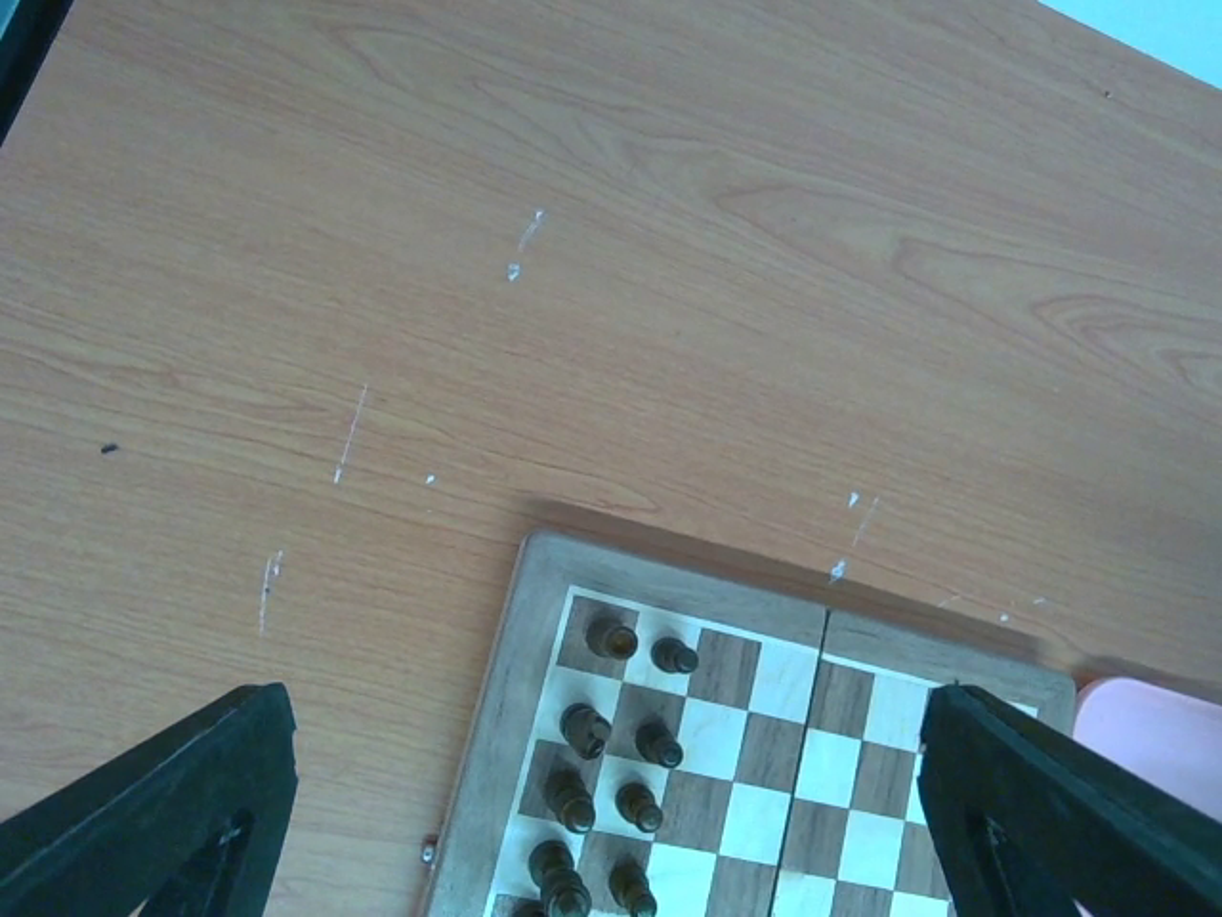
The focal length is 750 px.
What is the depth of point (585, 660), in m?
0.318
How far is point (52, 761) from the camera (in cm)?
29.0
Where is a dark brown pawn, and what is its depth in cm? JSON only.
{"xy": [634, 801], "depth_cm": 30.4}
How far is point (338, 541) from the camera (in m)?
0.325
